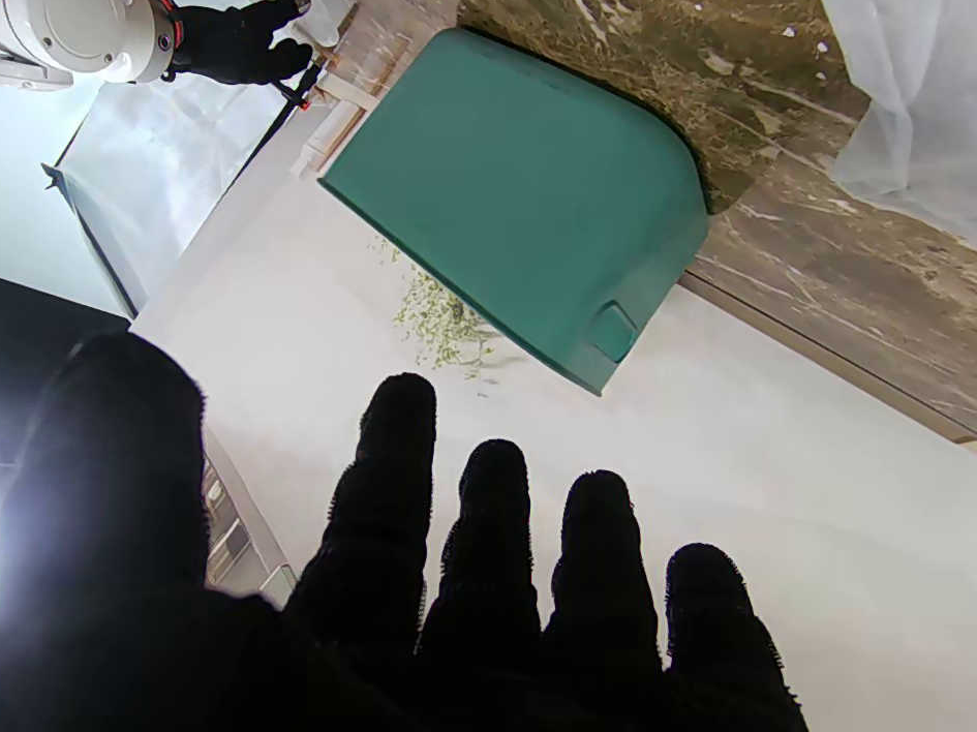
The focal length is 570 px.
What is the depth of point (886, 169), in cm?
20.8
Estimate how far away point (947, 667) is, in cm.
43.5
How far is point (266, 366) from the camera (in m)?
1.011
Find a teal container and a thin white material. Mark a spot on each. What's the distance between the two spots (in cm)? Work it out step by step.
Teal container: at (519, 177), depth ~ 32.6 cm
Thin white material: at (970, 154), depth ~ 18.0 cm
Offset in the image plane ~ 13.4 cm
Depth offset = 32.6 - 18.0 = 14.6 cm
Distance = sqrt(offset in the image plane**2 + depth offset**2) = sqrt(13.4**2 + 14.6**2) = 19.8 cm
